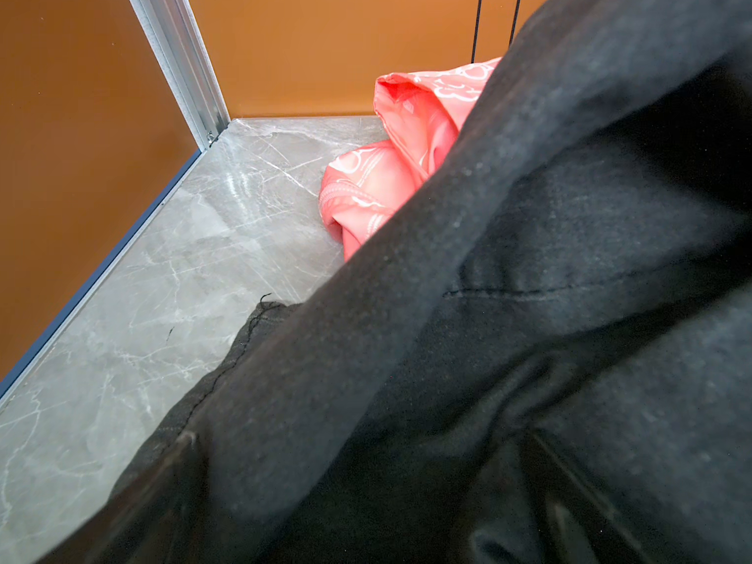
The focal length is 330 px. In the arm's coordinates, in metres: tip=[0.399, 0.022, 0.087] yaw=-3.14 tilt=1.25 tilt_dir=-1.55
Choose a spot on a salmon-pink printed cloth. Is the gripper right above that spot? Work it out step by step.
Salmon-pink printed cloth: pixel (423, 103)
Going straight down, the gripper lands at: (378, 511)
Offset right in the picture ≈ 0.039 m
Offset up in the picture ≈ 0.181 m
Picture right, in the arm's axes = (cos(yaw), sin(yaw)) = (cos(-3.14), sin(-3.14)) = (-1.000, -0.002)
Picture up, in the arm's axes = (-sin(yaw), cos(yaw)) = (0.002, -1.000)
Move = offset right × picture right + offset up × picture up = 0.039 × (-1.000, -0.002) + 0.181 × (0.002, -1.000) = (-0.039, -0.181) m
Target = tip + move = (0.399, 0.022) + (-0.039, -0.181) = (0.360, -0.159) m
Length of the move = √((-0.039)² + (-0.181)²) = 0.185 m
Lined up (within 0.02 m)? 0.185 ≥ 0.02, so no
